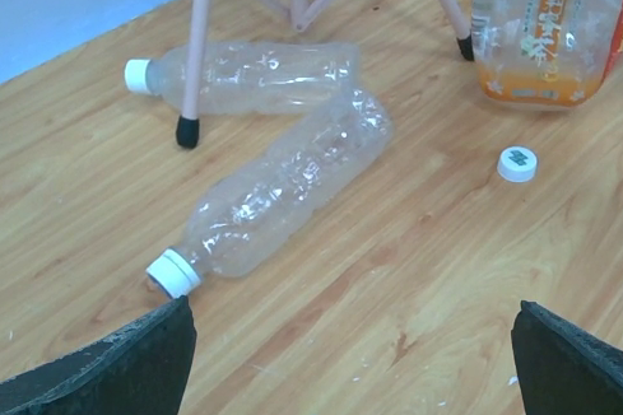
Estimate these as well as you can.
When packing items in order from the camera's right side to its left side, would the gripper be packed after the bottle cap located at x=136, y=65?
no
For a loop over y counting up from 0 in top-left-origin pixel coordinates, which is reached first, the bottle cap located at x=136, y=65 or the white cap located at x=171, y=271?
the bottle cap
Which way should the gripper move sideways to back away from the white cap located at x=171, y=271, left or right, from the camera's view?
right
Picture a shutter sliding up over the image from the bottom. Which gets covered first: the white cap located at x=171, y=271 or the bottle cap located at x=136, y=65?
the white cap
